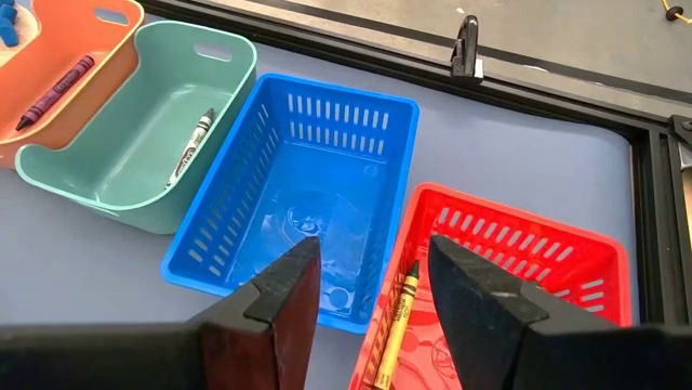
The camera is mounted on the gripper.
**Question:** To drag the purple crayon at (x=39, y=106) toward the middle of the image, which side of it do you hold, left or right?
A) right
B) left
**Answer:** A) right

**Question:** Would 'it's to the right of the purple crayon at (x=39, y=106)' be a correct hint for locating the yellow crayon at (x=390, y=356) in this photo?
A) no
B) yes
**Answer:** B) yes

